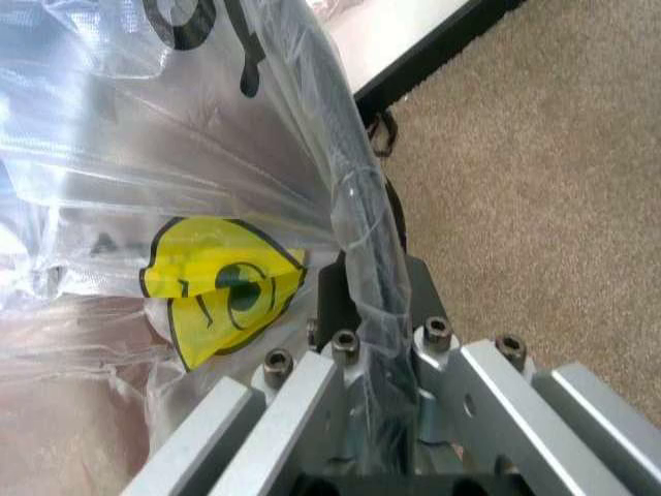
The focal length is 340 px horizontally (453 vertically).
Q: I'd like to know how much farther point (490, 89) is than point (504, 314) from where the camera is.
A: approximately 0.070 meters
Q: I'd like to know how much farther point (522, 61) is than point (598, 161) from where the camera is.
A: approximately 0.066 meters
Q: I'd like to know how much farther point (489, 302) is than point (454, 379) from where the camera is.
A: approximately 0.302 meters
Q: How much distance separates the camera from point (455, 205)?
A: approximately 0.431 meters
